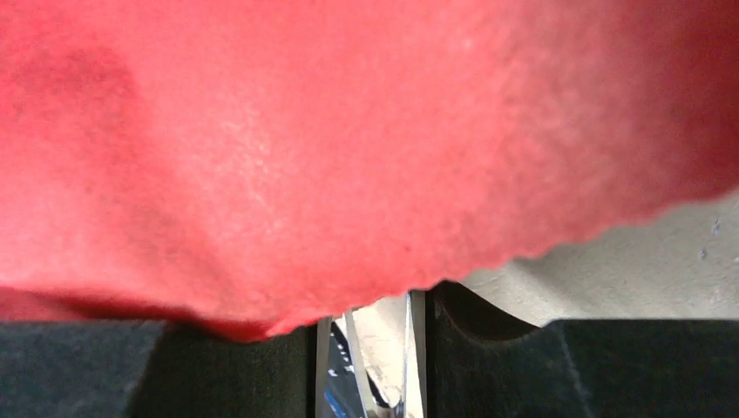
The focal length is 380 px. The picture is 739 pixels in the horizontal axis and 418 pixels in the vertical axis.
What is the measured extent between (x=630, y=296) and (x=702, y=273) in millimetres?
21

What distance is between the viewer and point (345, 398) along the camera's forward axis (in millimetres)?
289

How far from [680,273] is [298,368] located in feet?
0.356

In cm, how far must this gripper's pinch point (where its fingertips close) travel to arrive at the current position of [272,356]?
9.4

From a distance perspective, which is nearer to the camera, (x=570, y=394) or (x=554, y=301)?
(x=570, y=394)

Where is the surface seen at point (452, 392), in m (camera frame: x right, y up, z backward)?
(0.013, -0.031, -0.064)

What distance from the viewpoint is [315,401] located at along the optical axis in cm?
9.4

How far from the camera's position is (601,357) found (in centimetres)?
3.2

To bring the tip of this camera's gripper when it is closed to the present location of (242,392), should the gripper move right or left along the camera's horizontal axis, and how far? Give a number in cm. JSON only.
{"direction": "left", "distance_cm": 1.8}

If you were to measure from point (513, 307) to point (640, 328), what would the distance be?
127 mm

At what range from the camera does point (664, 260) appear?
109 mm

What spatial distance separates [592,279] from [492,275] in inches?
1.55

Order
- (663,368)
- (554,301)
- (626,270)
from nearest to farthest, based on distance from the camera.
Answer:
(663,368) < (626,270) < (554,301)

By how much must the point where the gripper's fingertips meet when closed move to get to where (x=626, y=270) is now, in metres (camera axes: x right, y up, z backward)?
(0.080, -0.002, 0.032)

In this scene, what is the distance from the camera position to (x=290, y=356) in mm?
67

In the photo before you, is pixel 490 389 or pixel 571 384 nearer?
pixel 571 384

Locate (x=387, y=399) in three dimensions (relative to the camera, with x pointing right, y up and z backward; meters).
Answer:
(0.007, -0.125, -0.253)

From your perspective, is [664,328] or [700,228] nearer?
[664,328]

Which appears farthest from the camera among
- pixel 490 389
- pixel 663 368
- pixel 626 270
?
pixel 626 270

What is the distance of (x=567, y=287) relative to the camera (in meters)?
0.134

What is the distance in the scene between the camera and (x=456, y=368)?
6.1 cm

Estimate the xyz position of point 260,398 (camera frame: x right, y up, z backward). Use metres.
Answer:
(-0.018, -0.029, -0.058)

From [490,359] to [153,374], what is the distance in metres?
0.037

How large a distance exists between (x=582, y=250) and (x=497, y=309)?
0.058m

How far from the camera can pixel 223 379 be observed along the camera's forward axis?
47mm

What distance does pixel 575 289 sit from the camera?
5.18 inches
